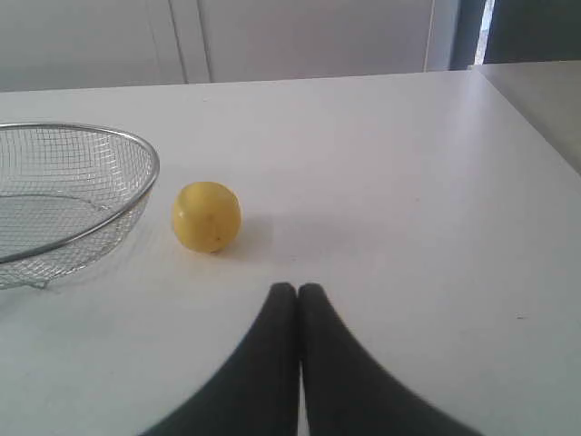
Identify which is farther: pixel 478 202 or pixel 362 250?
pixel 478 202

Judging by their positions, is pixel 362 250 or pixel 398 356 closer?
pixel 398 356

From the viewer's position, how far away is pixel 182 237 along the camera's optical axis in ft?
1.170

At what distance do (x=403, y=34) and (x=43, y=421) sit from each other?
1049 mm

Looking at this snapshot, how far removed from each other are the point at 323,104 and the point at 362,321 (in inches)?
15.10

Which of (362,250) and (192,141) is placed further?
(192,141)

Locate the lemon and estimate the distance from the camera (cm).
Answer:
(207, 216), 34.4 cm

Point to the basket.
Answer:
(136, 202)

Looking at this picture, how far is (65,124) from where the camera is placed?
46.7cm

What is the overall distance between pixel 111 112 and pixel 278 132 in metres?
0.246

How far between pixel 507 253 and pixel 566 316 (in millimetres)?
67

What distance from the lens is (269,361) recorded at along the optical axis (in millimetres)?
81

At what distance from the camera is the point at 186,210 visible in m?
0.342

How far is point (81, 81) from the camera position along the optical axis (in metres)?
1.181

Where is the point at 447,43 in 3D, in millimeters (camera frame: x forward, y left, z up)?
(1081, -377, 374)

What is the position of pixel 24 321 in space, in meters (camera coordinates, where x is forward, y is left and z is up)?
(0.322, 0.189, -0.087)

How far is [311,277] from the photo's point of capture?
1.149ft

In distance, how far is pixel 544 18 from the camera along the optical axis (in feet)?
2.877

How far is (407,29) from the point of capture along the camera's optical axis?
1.066 m
